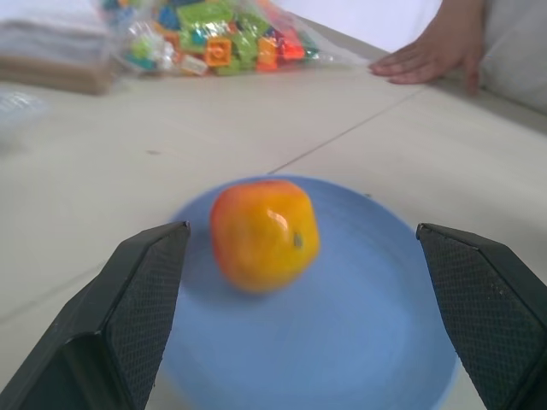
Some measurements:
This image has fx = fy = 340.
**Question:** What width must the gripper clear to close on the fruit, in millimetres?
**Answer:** 62 mm

